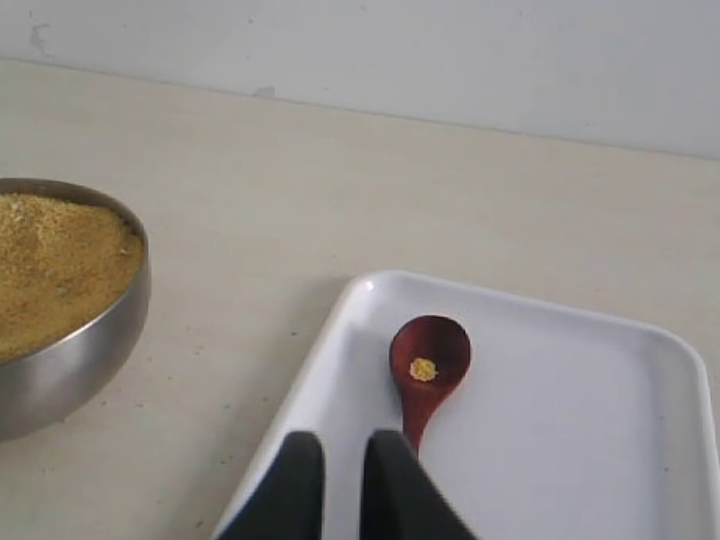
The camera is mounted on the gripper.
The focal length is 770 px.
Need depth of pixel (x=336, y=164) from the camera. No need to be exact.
Around 0.59 m

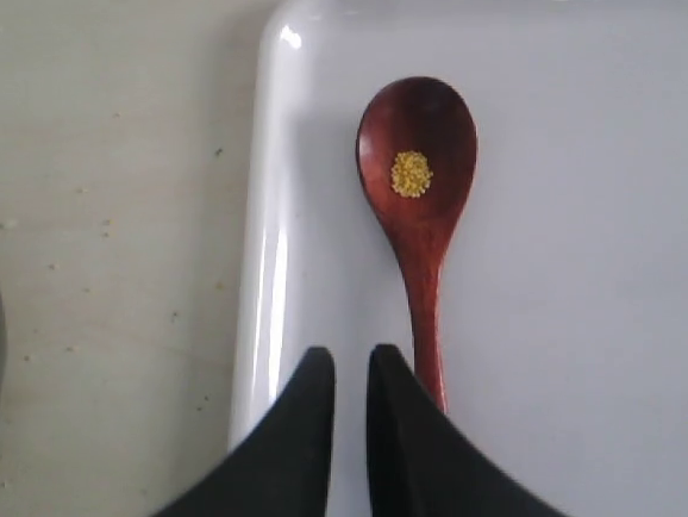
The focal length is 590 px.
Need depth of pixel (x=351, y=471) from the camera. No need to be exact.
Around 0.20 m

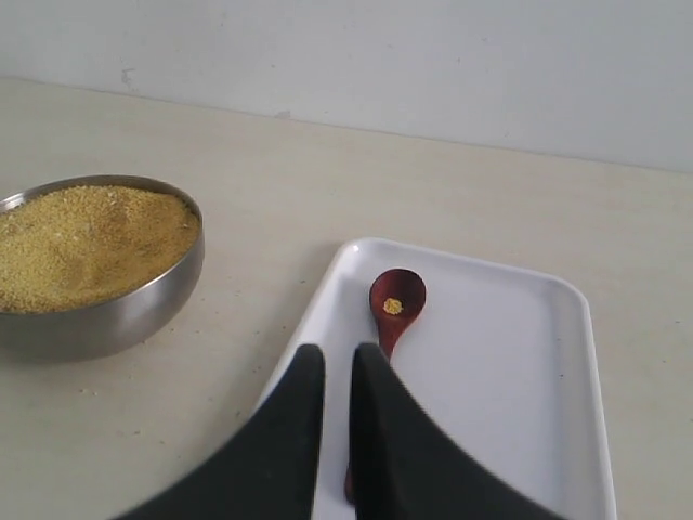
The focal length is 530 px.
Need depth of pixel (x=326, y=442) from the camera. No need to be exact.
Around 0.31 m

